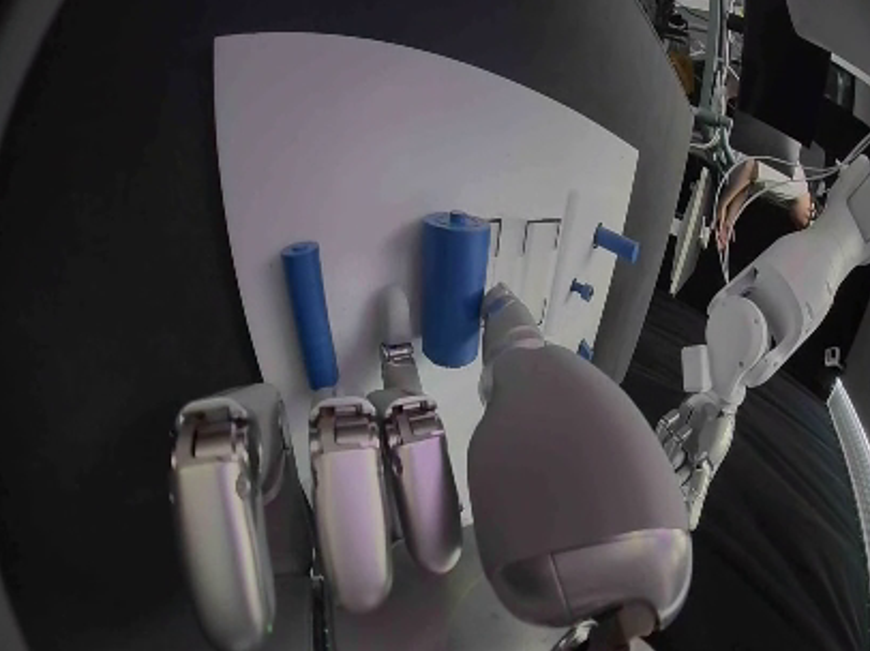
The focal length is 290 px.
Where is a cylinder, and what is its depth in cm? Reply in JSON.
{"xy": [455, 247], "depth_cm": 11.9}
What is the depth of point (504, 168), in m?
0.159
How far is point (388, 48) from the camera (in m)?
0.091
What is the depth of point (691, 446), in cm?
30.2
